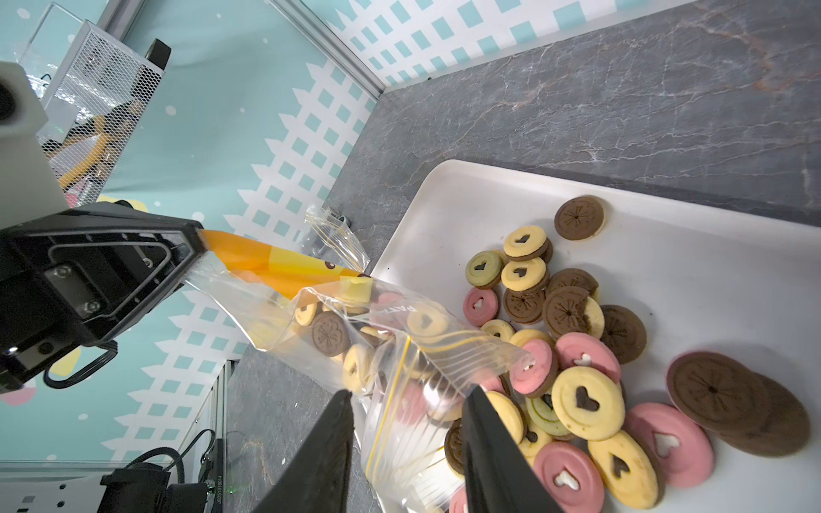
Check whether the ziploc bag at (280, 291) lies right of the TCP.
no

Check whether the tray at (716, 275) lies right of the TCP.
yes

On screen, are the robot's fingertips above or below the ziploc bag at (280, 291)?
The robot's fingertips appear below the ziploc bag at (280, 291) in the camera image.

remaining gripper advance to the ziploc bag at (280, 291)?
The ziploc bag at (280, 291) is 74 mm ahead.

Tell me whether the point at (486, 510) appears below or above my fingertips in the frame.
In the frame, the point at (486, 510) is below the fingertips.

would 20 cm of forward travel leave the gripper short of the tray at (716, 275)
no

